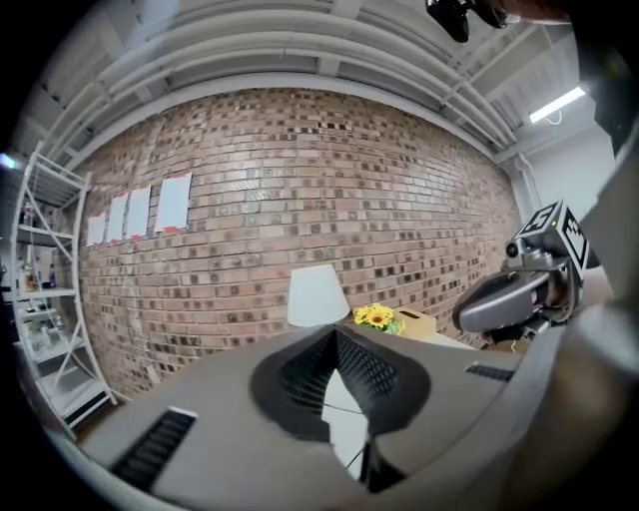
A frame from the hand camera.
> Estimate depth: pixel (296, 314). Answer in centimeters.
43.0
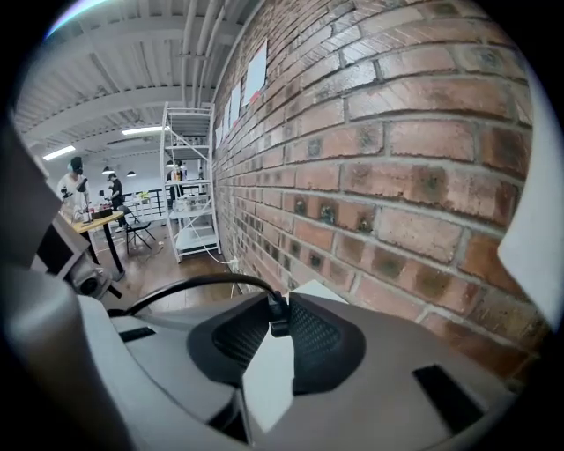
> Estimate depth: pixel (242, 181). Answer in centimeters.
61.3
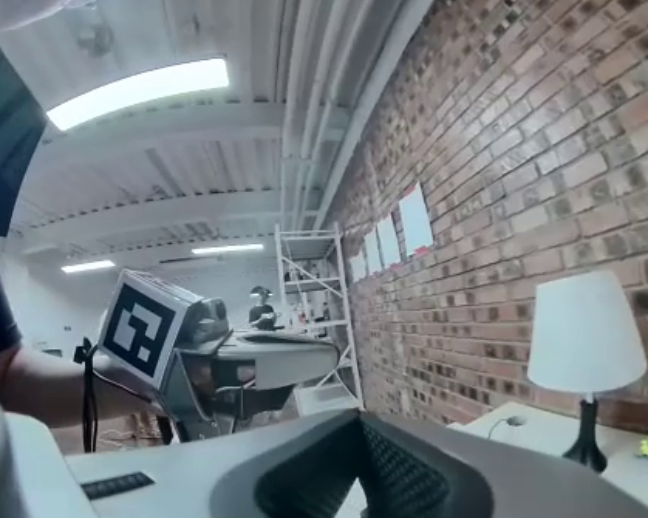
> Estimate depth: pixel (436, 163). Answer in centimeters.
84.6
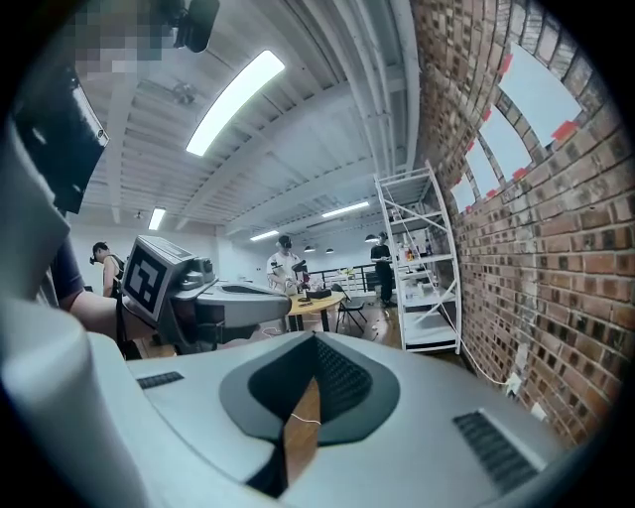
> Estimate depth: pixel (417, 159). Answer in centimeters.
152.0
